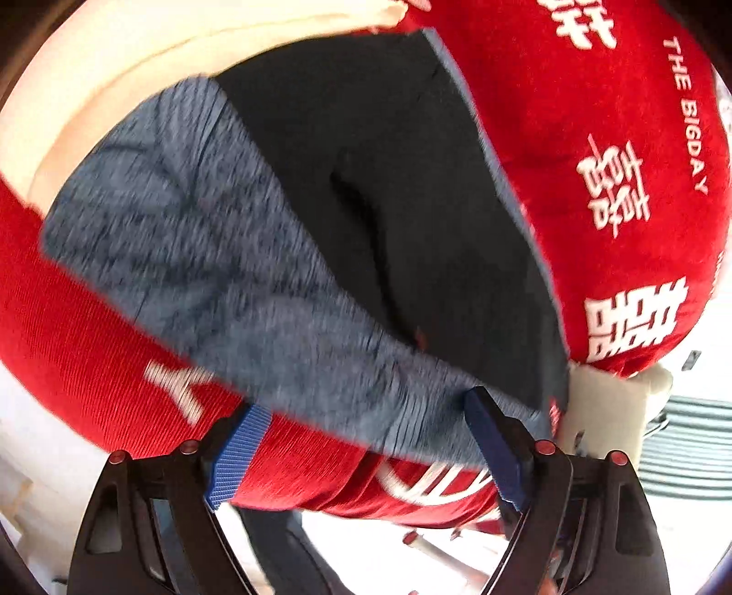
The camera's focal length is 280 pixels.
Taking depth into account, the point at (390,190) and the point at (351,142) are 39 mm apart.
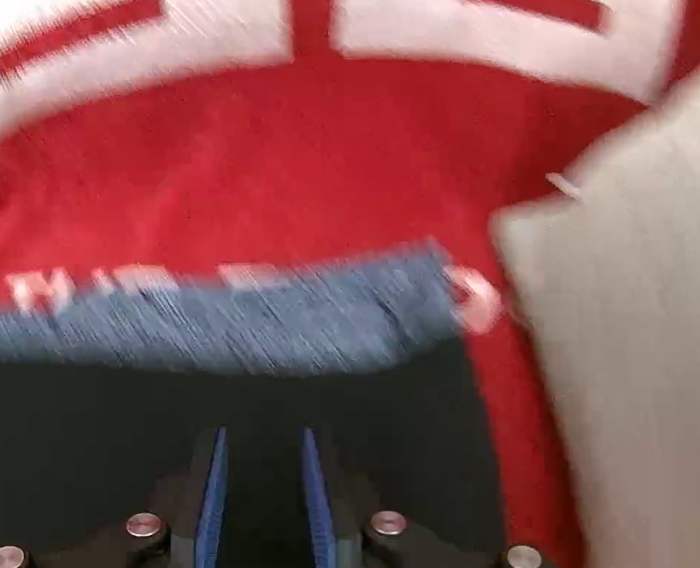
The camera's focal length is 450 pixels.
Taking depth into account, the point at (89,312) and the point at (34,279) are 50 mm apart.
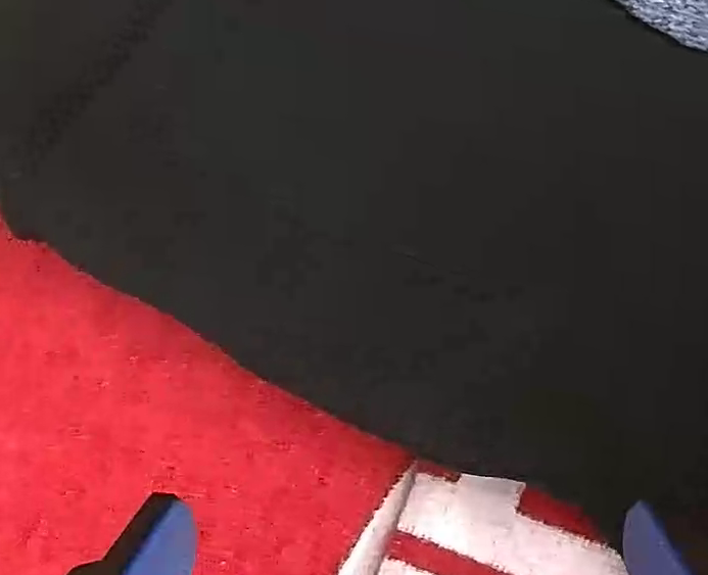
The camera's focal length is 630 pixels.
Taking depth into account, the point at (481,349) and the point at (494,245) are 27 mm apart.
